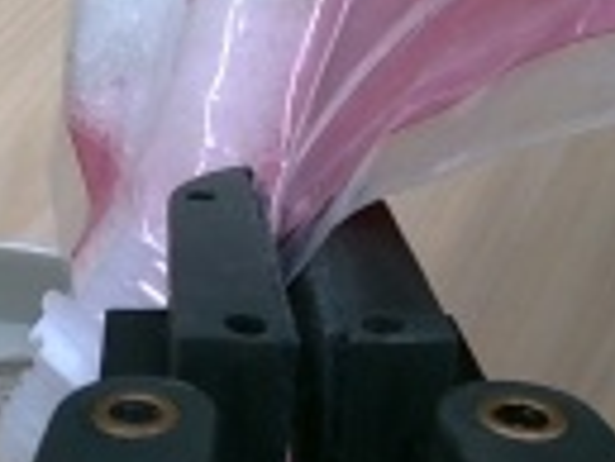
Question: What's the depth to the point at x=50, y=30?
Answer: 14.6 in

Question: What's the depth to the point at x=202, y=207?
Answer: 4.3 in

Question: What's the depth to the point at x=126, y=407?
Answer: 3.0 in

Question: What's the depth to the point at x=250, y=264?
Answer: 3.8 in

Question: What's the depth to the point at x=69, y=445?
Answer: 2.8 in

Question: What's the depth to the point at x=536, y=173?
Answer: 12.6 in

